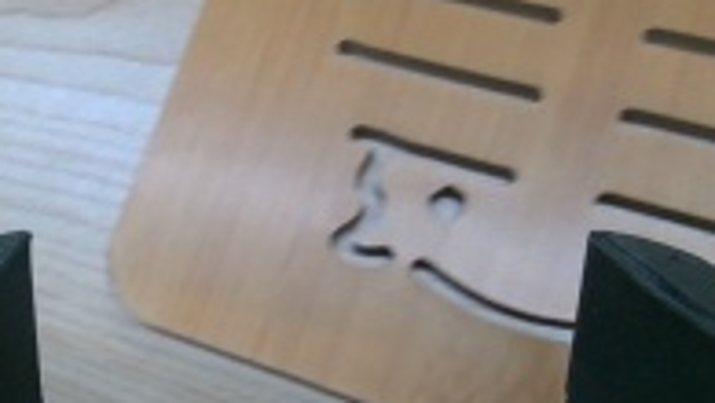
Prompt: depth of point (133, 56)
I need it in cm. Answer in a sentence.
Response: From the lens, point (133, 56) is about 15.3cm away.

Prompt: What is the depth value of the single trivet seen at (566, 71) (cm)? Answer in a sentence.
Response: The single trivet seen at (566, 71) lies at roughly 14.5cm from the camera.

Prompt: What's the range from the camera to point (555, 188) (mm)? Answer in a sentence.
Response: Point (555, 188) lies at roughly 140mm from the camera.

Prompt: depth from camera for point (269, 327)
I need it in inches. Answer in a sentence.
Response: From the viewpoint of this photo, point (269, 327) is 5.4in away.

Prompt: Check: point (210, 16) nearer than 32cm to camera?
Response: yes

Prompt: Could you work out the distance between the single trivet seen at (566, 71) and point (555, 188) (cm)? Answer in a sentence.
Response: The segment joining the single trivet seen at (566, 71) and point (555, 188) has a length of 2.1cm.

